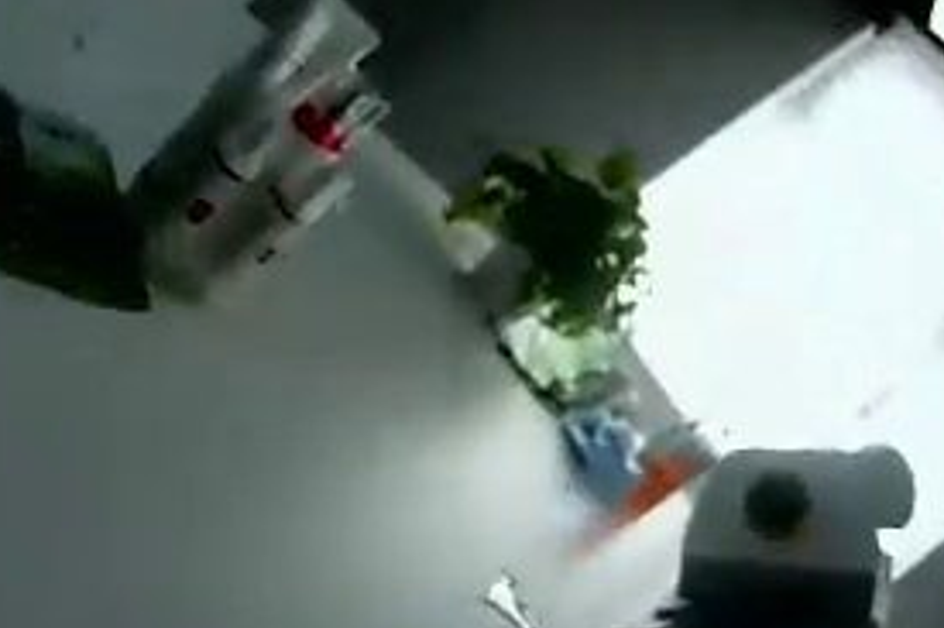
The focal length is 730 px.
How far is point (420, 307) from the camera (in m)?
0.880
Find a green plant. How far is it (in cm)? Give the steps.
Position in the image: (574, 224)
Endpoints: (547, 149), (547, 320)
Size in the image = 320 − 149 = 171 px
Physical size ≈ 31.1 cm
Distance = focal length × physical size ÷ size in the image = 730 × 31.1 ÷ 171 = 132.8 cm
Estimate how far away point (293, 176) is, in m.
0.386
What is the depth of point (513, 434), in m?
0.879
